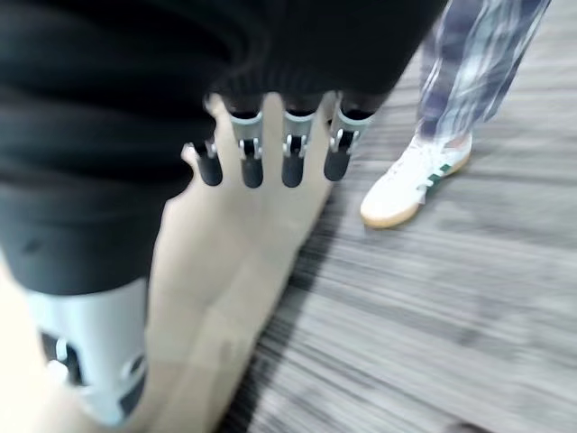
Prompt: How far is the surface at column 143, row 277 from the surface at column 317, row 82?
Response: They're about 0.068 m apart.

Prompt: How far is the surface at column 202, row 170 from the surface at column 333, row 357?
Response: They're about 0.463 m apart.

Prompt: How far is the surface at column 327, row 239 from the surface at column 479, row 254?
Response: They're about 0.281 m apart.

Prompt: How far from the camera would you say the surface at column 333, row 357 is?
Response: 0.516 m or so.

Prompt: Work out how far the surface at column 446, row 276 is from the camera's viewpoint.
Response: It's roughly 0.499 m from the lens.

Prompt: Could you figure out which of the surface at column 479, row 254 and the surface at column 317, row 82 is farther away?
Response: It's the surface at column 479, row 254.

